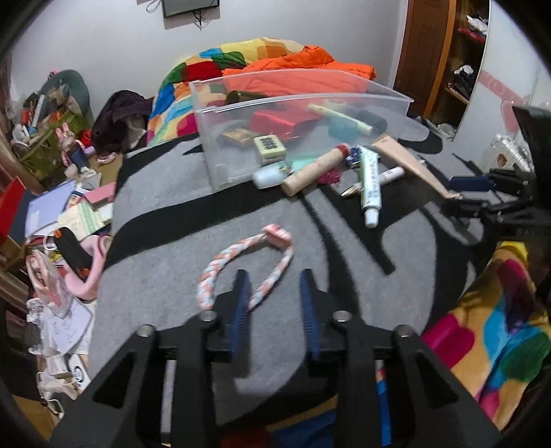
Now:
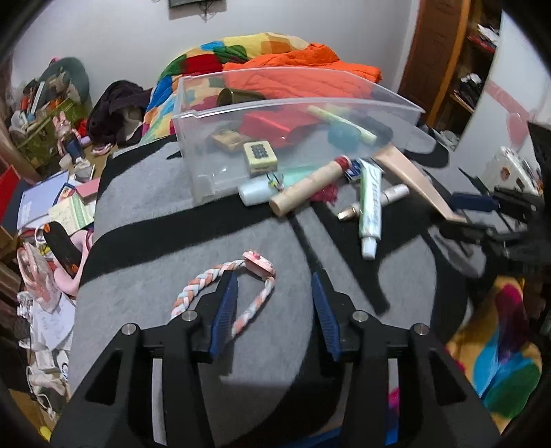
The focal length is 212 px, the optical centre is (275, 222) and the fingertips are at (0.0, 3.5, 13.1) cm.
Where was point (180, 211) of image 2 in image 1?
[201, 197]
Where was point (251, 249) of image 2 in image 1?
[270, 223]
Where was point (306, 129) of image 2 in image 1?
[308, 124]
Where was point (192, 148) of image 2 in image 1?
[210, 141]
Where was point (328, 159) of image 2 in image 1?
[330, 147]
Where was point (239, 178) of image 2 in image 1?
[251, 167]
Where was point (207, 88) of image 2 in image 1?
[208, 93]
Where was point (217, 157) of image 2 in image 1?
[229, 151]
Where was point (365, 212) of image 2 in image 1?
[366, 188]
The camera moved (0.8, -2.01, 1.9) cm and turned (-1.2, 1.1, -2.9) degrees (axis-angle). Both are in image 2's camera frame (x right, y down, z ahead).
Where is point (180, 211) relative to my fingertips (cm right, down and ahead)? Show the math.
Same point in image 1: (201, 197)
Lens distortion: small
Without the rotation = (201, 197) rotated by (1.2, -1.1, 2.9) degrees = (198, 188)
Shift in y = 188 - 211 = -23 px
Pixels from centre = 188 - 222 = -34 px
Depth = (focal length * move down - pixels from centre * move ahead) / shift = (212 * (-2.01) - (-34) * 1.9) / (-23) = (-426.12 - (-64.6)) / (-23) = -361.52 / (-23) = 15.7 cm
Right of the camera: about -7.6 cm
Down from the camera: about -0.9 cm
Offset = (right, down, depth) - fingertips = (-7.6, -0.9, 15.7) - (0.0, 3.5, 13.1) = (-7.6, -4.4, 2.6) cm
If I closed now, would that point be between the fingertips? no
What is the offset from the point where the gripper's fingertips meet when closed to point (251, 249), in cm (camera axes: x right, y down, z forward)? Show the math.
Same point in image 1: (270, 223)
Lens distortion: small
Without the rotation = (270, 223) rotated by (1.2, -1.1, 2.9) degrees = (266, 218)
Shift in y = 218 - 249 = -31 px
Pixels from centre = 218 - 222 = -4 px
Depth = (focal length * move down - pixels from centre * move ahead) / shift = (212 * (-2.01) - (-4) * 1.9) / (-31) = (-426.12 - (-7.6)) / (-31) = -418.52 / (-31) = 13.5 cm
Right of the camera = (x - centre x) * depth / focal length = (251 - 275) * 13.5 / 212 = -1.5 cm
Down from the camera = (y - centre y) * depth / focal length = (249 - 222) * 13.5 / 212 = 1.7 cm
Offset = (right, down, depth) - fingertips = (-1.5, 1.7, 13.5) - (0.0, 3.5, 13.1) = (-1.5, -1.8, 0.4) cm
If I closed now, would that point be between the fingertips? maybe
